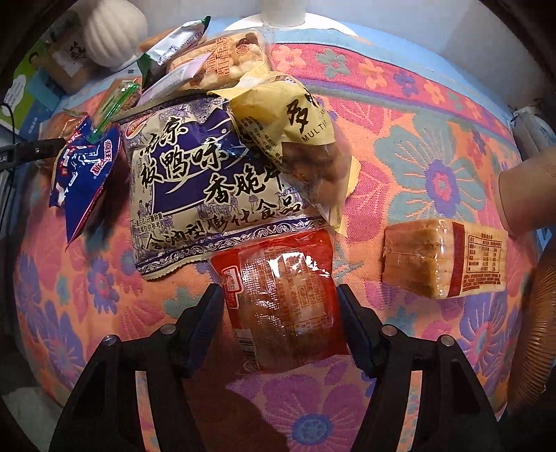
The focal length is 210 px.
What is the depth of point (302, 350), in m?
0.091
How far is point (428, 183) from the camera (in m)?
0.112
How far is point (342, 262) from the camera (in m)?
0.106
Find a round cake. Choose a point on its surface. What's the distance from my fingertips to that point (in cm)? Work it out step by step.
Where the fingertips would meet: at (277, 291), depth ~ 12.9 cm
Round cake: at (281, 306), depth ~ 9.2 cm
Ahead = object depth - fingertip depth = 9.2 - 12.9 = -3.7 cm
Right of the fingertips ~ 0.2 cm
Down from the fingertips ~ -0.3 cm
Straight-line distance = sqrt(ahead**2 + right**2 + down**2) = sqrt((-3.7)**2 + 0.2**2 + (-0.3)**2) = 3.7 cm
